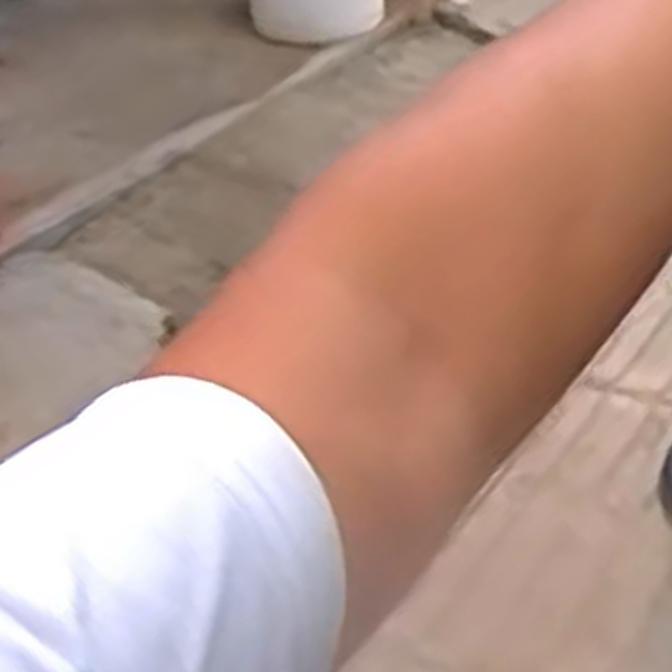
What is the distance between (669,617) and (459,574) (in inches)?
10.07

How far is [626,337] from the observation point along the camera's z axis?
1.644 metres

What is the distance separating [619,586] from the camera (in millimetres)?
1290

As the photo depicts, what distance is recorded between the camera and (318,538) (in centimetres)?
26.3

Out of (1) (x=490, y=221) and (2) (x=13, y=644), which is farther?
(1) (x=490, y=221)

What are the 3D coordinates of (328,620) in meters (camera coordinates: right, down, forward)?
(-0.001, 0.058, 0.266)

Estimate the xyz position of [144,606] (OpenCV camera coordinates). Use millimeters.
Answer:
(-34, 49, 237)

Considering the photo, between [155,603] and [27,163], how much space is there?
2.064 metres

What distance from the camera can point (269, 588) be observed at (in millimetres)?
253

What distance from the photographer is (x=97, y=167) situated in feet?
6.723

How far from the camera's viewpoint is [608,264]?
0.349m

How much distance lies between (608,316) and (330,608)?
14.6 centimetres

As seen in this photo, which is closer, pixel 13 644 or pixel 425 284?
pixel 13 644

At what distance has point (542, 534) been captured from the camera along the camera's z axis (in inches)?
54.99

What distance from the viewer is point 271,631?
25.4 cm

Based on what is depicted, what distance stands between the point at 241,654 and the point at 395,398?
0.089 metres

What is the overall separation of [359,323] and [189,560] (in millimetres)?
89

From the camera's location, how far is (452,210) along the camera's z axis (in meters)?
0.327

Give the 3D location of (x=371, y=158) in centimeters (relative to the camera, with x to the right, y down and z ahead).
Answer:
(0.9, -4.5, 33.5)
